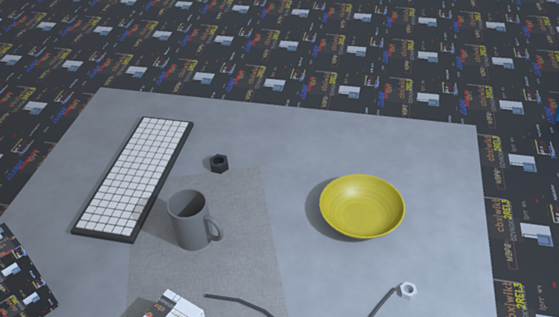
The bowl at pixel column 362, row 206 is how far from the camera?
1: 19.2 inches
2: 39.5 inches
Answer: 2: 39.5 inches
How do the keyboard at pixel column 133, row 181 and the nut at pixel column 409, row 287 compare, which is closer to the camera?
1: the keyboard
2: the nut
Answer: 2: the nut
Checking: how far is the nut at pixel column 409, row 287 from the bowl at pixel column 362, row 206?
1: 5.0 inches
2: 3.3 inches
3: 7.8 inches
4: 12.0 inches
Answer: 3: 7.8 inches
